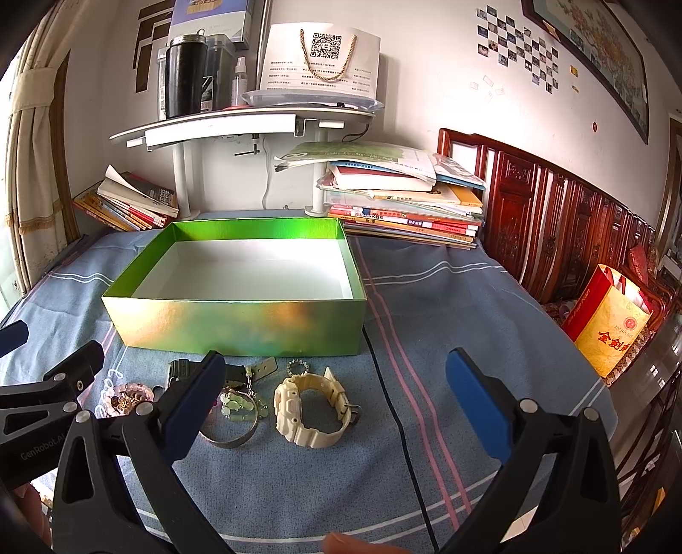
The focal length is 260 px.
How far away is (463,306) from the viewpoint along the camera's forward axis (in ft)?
1.124

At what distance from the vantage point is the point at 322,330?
0.238 m

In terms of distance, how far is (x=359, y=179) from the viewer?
0.408 metres

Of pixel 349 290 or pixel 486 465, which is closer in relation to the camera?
pixel 486 465

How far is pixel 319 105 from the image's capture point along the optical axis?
1.083 ft

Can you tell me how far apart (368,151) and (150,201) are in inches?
19.25

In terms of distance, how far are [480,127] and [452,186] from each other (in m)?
0.342

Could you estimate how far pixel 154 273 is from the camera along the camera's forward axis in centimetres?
30.8

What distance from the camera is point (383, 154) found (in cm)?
41.6

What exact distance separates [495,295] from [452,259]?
11.3 cm

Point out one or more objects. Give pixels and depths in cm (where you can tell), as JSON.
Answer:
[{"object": "black cable", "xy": [393, 410]}, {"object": "dark red wooden bedhead", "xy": [566, 234]}, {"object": "empty green box", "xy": [238, 325], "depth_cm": 22.5}, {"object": "small ring", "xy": [297, 366]}, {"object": "black watch", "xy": [181, 371], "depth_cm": 19.1}, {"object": "cream watch", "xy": [307, 411]}]

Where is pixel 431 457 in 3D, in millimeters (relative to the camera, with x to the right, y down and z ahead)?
(77, 147, 168)

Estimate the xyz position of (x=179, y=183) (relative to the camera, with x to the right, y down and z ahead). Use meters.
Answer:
(-0.382, -0.226, 0.525)

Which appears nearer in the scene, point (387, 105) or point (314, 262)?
point (314, 262)

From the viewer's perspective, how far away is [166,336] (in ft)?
0.733

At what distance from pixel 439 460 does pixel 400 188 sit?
1.318ft

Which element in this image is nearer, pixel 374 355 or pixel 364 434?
pixel 364 434

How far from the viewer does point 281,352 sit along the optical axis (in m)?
0.250
